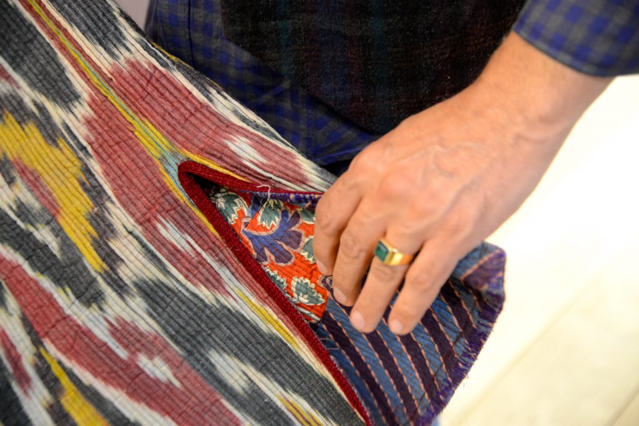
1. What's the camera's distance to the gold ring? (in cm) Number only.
42.4
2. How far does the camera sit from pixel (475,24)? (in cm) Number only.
50.7
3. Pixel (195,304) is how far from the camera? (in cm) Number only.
52.2
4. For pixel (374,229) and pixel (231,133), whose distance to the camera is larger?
pixel (231,133)
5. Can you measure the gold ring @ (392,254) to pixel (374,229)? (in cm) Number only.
1.8
